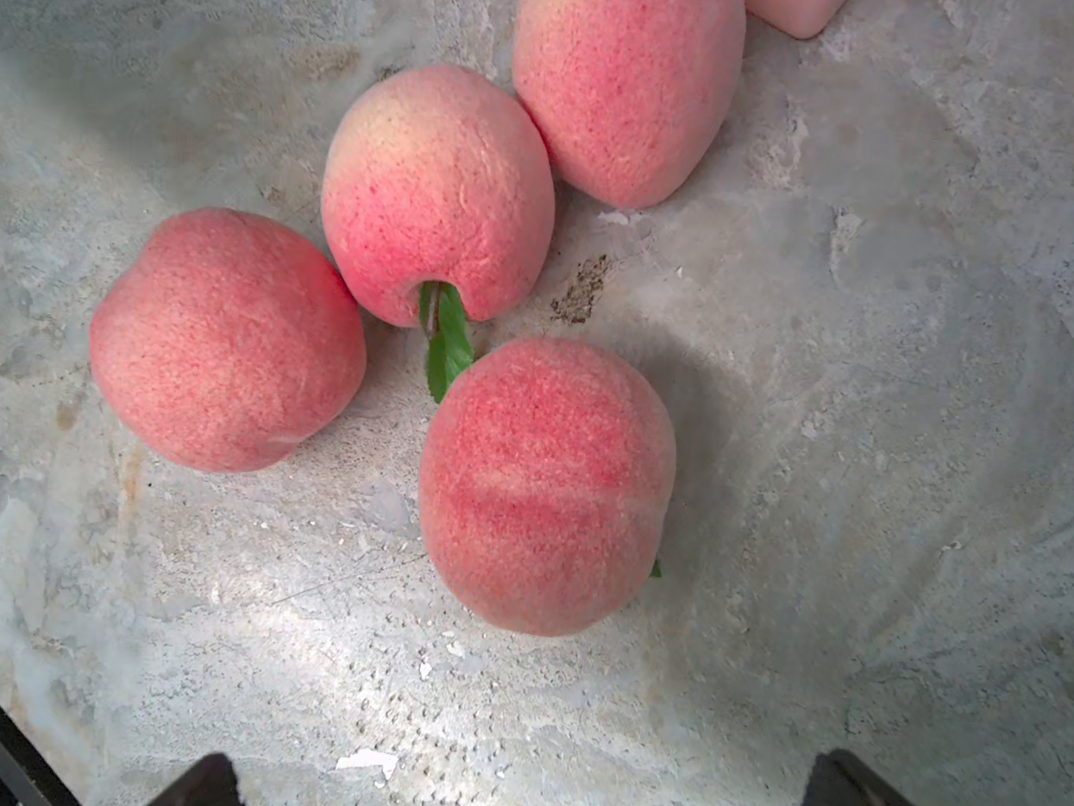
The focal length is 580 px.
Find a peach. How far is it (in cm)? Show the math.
Location: (225, 330)
Opposite edges: (135, 432), (318, 249)
Size in pixels = √((318 − 135)² + (432 − 249)²) = 259 px
True size ≈ 7.5 cm
Depth = focal length × true size ÷ size in pixels = 580 × 7.5 ÷ 259 = 16.8 cm
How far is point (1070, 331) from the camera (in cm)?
18.8
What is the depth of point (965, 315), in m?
0.193
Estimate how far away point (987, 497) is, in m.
0.186
